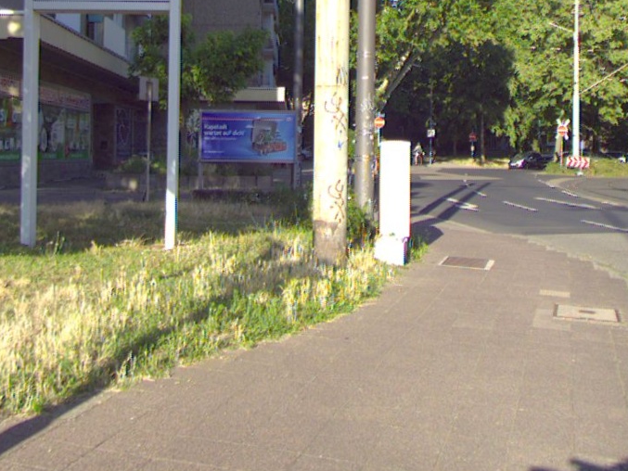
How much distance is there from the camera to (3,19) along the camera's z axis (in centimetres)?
2089

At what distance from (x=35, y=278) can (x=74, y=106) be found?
24184 mm

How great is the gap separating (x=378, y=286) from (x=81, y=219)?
16.9 feet

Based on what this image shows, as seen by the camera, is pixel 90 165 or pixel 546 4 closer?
pixel 90 165

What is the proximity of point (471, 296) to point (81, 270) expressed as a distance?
3524mm

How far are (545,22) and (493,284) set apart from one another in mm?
55704

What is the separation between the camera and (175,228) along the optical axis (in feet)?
38.3

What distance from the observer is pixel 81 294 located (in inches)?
266

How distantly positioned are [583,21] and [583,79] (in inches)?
148

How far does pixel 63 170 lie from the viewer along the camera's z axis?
2931cm

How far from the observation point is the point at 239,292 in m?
7.36

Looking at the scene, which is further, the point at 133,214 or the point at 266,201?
the point at 266,201

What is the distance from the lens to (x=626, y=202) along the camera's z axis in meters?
24.5

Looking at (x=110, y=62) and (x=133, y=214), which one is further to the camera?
(x=110, y=62)

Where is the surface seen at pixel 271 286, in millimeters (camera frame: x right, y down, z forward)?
(-349, 385, 7379)

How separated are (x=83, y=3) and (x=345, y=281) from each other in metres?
4.48

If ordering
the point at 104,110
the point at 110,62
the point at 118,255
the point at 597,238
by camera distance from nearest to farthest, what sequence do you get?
the point at 118,255 < the point at 597,238 < the point at 110,62 < the point at 104,110

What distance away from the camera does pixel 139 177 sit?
24.3m

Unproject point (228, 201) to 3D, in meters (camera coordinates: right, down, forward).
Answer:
(-1.56, -0.60, 16.59)

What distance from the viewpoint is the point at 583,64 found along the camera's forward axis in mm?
59386

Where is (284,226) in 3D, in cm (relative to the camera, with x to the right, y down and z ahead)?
(-40, -12, 1206)

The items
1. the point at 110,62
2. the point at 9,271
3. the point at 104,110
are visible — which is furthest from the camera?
the point at 104,110

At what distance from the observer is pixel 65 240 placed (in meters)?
10.2
